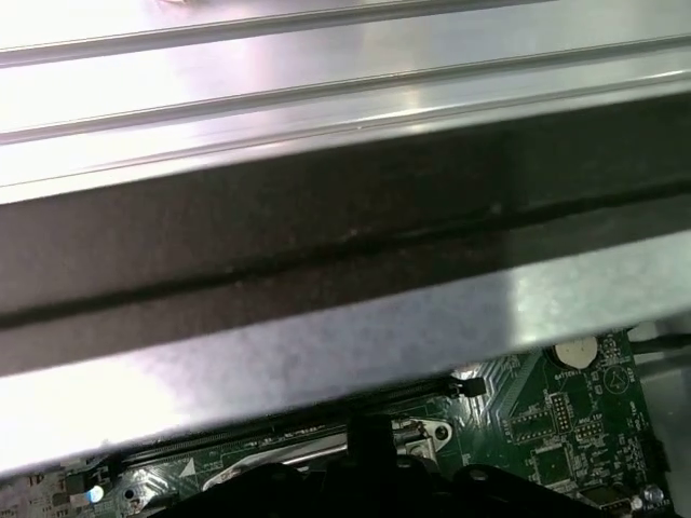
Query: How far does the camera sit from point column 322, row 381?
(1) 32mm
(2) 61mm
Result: 1
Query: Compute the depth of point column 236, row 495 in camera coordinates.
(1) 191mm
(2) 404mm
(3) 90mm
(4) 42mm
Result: 3
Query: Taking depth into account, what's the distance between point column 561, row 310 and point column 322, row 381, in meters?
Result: 0.020m
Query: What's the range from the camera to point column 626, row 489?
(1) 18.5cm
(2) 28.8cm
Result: 1
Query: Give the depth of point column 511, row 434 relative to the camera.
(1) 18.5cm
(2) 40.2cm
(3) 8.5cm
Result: 1
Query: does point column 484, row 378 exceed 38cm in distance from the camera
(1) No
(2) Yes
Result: 1
